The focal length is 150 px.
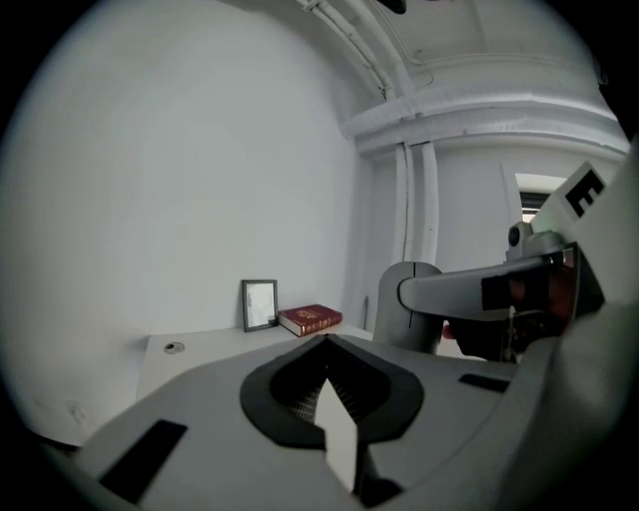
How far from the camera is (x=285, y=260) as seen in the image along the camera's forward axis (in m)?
0.676

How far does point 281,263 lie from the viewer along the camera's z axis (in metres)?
0.664

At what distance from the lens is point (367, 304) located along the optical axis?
1.208 m

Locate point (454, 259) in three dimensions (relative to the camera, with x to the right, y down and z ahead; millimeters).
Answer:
(850, 23, 781)

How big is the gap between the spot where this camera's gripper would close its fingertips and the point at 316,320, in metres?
0.537

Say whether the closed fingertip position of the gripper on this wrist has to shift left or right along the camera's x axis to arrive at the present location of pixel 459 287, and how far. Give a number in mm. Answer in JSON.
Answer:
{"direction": "right", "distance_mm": 79}

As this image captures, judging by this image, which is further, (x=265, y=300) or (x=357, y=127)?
(x=357, y=127)

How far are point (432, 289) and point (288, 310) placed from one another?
66.2 centimetres

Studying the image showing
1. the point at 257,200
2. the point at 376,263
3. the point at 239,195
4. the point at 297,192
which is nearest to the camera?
the point at 239,195

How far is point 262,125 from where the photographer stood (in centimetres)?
51.9

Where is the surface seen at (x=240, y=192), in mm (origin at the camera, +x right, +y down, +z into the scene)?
(-310, -246, 508)

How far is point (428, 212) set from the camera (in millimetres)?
768

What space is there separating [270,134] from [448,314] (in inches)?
32.44

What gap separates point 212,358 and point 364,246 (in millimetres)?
1133

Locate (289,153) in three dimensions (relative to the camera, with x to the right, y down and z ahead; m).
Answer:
(-0.157, -0.499, 0.636)

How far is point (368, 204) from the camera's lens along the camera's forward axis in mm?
1186

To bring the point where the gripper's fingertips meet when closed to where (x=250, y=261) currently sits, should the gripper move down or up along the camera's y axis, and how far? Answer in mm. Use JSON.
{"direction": "up", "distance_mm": 31}

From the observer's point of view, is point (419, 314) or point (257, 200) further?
point (257, 200)

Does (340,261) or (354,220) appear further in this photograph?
(354,220)

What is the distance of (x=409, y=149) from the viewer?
839 millimetres

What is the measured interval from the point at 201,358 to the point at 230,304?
0.751 feet

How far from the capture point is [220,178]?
0.448 metres

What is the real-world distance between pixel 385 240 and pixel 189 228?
119.9 cm

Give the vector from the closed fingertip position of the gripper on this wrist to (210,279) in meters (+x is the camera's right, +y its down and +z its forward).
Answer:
(-0.400, 0.029, 0.347)

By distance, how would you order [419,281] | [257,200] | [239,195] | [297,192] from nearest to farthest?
[419,281] → [239,195] → [257,200] → [297,192]

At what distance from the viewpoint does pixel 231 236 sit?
1.651ft

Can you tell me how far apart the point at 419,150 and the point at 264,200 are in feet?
3.578
